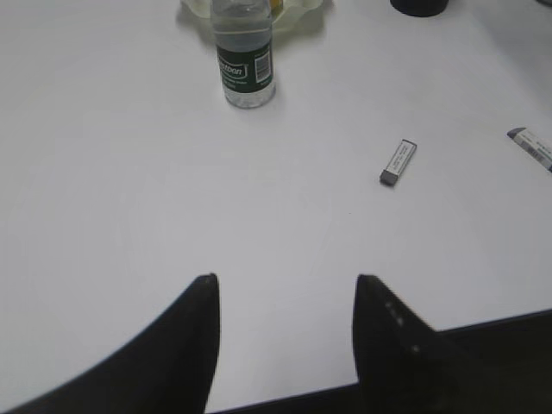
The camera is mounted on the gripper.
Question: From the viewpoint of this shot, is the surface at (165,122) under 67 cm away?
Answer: Yes.

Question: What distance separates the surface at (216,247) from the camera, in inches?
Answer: 14.9 in.

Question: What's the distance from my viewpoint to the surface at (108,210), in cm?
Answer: 40.3 cm.

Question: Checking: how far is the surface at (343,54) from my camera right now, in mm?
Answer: 526 mm.

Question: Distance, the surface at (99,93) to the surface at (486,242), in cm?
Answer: 43.6 cm.

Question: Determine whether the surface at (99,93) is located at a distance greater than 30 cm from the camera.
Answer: Yes.

